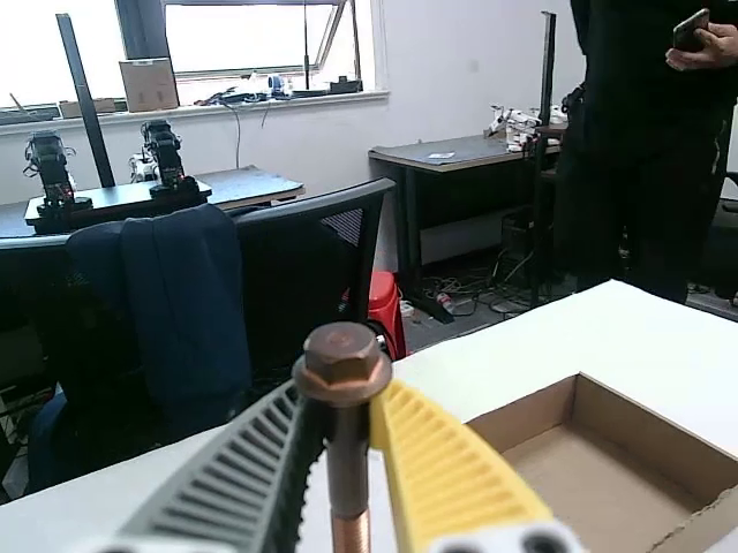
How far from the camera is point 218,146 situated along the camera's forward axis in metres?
2.29

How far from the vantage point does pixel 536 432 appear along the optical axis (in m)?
0.58

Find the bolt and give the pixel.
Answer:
(337, 361)

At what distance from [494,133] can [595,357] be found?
7.251ft

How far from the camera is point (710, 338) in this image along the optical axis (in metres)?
0.76

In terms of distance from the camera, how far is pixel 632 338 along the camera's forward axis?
77.6cm

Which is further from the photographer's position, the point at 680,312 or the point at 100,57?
the point at 100,57

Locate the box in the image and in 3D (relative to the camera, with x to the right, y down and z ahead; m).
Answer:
(605, 455), at (0.249, 0.185, 0.553)

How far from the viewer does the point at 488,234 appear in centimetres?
297.5

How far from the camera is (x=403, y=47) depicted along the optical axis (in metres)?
2.54

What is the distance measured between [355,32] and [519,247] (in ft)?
4.37

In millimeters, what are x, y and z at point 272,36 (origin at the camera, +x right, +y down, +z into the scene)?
(-438, -1098, 2349)

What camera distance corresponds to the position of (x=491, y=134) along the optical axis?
2.75 metres

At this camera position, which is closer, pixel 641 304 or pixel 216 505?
pixel 216 505

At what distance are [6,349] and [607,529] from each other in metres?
1.62

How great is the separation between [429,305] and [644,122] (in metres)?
1.38

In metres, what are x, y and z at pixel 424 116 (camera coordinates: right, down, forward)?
(0.282, -0.842, 2.682)

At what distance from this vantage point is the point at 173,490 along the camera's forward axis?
87 mm

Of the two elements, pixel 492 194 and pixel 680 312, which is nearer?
pixel 680 312
